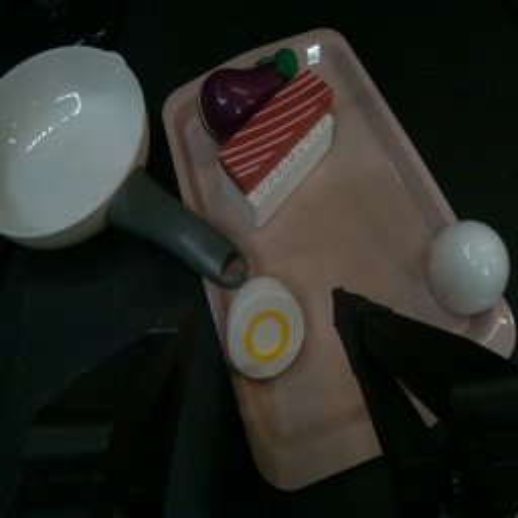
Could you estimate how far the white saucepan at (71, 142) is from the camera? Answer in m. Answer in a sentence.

From where the picture was taken, the white saucepan at (71, 142) is about 0.226 m away.

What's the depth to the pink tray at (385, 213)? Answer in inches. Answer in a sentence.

Measured from the camera, the pink tray at (385, 213) is 7.8 in away.

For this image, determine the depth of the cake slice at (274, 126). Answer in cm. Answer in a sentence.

From the viewpoint of this photo, the cake slice at (274, 126) is 19.0 cm away.

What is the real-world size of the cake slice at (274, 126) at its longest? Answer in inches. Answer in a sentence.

The longest measurement of the cake slice at (274, 126) is around 3.0 in.

